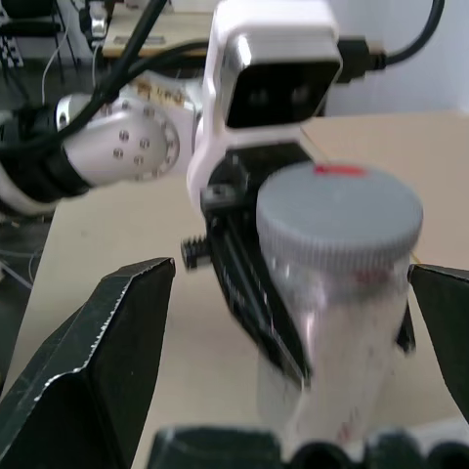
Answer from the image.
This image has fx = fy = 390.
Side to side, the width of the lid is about 4.5 cm.
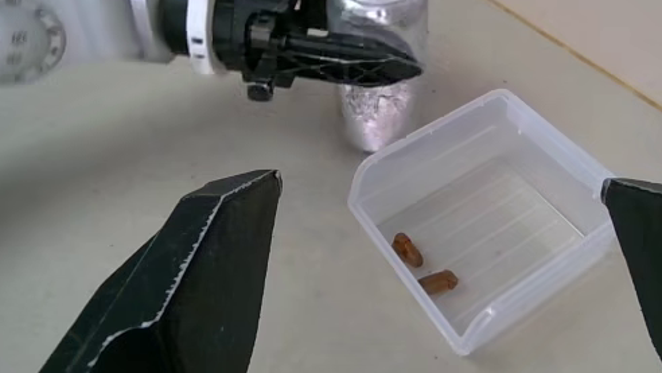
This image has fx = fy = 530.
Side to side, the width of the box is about 11.0 cm.
